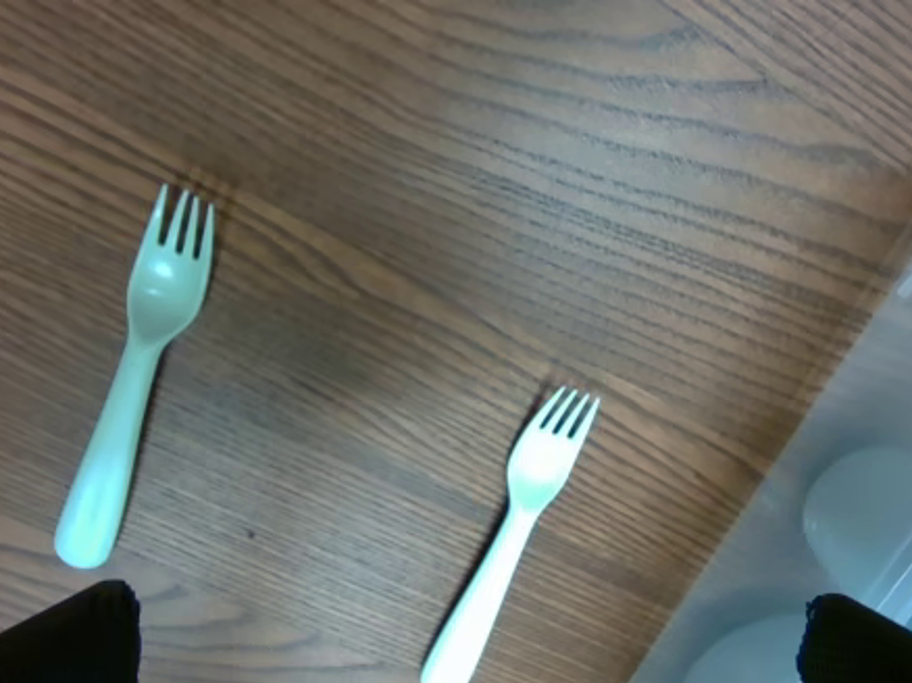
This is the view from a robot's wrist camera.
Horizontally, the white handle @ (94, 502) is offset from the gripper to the left.
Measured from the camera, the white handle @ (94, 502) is 0.26 m away.
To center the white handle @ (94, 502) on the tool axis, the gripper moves 0.15 m to the left and 0.08 m down.
